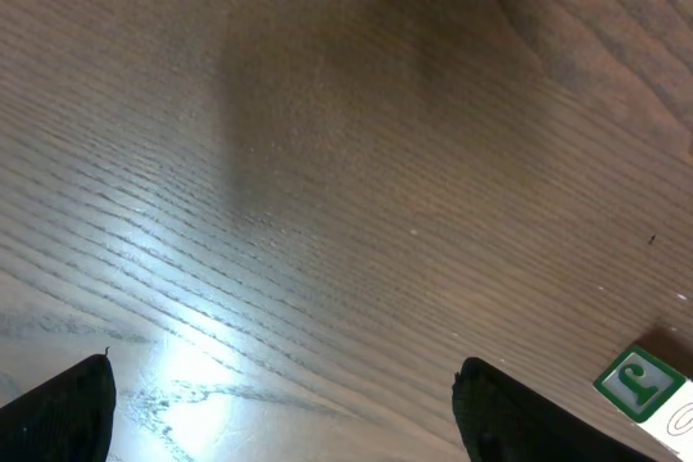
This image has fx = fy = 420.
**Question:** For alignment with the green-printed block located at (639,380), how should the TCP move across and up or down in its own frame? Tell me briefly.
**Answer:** Go 17.4 centimetres right and 8.2 centimetres down.

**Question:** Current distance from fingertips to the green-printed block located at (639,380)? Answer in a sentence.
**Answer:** The green-printed block located at (639,380) lies roughly 20.8 centimetres from the fingertips.

